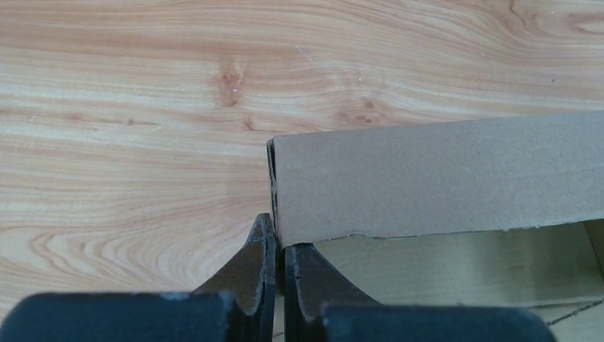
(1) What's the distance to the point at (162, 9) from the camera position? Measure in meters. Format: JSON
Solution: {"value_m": 0.264}
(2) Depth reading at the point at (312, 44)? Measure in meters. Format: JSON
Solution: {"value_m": 0.257}
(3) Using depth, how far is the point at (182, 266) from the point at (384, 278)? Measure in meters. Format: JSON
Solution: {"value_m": 0.113}
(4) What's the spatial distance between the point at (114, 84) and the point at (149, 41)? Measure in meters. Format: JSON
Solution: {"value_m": 0.039}
